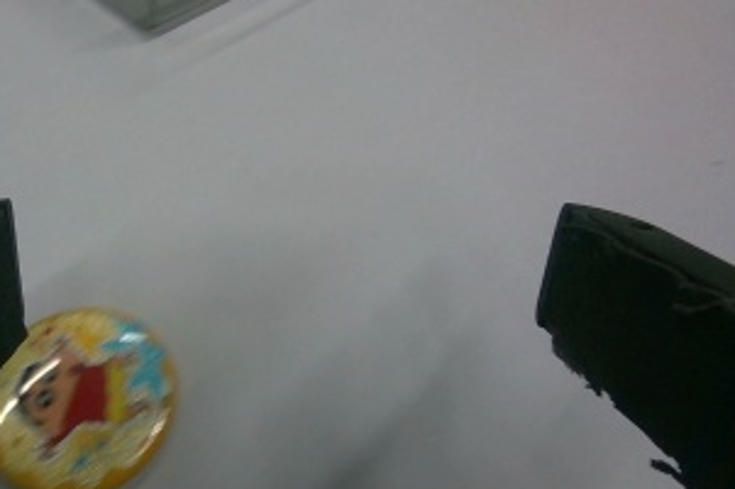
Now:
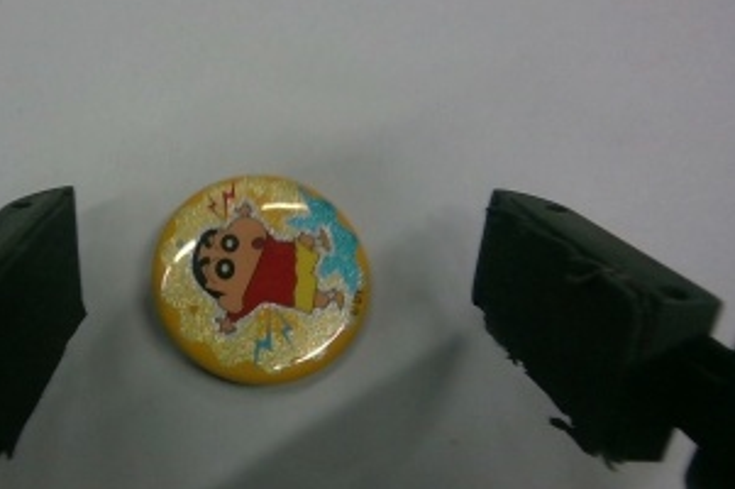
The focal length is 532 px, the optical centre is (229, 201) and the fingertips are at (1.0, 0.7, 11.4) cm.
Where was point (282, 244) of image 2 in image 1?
[95, 368]
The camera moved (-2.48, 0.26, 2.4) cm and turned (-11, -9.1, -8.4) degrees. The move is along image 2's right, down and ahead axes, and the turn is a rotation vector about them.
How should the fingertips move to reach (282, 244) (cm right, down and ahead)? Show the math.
Same point in image 1: (95, 368)
Lens distortion: small
With the camera's turn undone = (95, 368) rotated by (11, 9.1, 8.4) degrees = (171, 244)
Disparity in x = 171 - 282 = -111 px
Pixels from centre = 171 - 229 = -58 px
Depth = (focal length · move right - pixels from centre · move ahead) / disparity = (532 · (-2.48) - (-58) · 2.4) / (-111) = (-1319.36 - (-139.2)) / (-111) = -1180.16 / (-111) = 10.6 cm
Right of the camera = (x - centre x) · depth / focal length = (282 - 229) · 10.6 / 532 = 1.1 cm
Down from the camera = (y - centre y) · depth / focal length = (244 - 201) · 10.6 / 532 = 0.9 cm
From the fingertips = (right, down, depth) - fingertips = (1.1, 0.9, 10.6) - (1.0, 0.7, 11.4) = (0.1, 0.2, -0.8) cm
Would the fingertips close on that exact spot? yes
